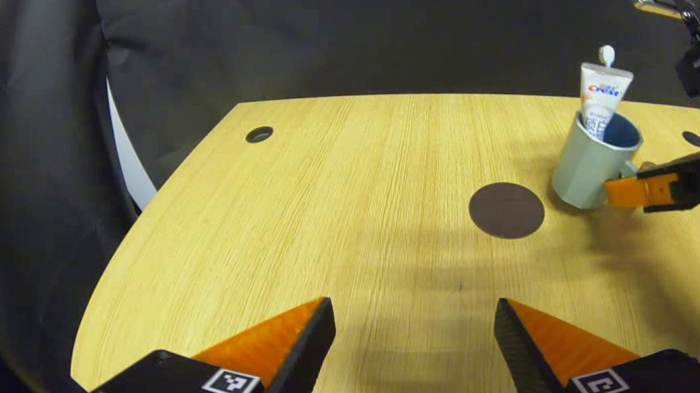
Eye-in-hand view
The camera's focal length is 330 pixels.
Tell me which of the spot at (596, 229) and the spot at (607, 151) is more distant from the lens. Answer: That would be the spot at (596, 229).
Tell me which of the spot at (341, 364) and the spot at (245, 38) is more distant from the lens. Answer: That would be the spot at (245, 38).
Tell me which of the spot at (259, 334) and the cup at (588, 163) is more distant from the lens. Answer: That would be the cup at (588, 163).
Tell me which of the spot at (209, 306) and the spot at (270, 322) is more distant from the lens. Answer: That would be the spot at (209, 306).
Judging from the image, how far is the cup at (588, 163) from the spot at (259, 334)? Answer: Best guess: 28.6 cm.
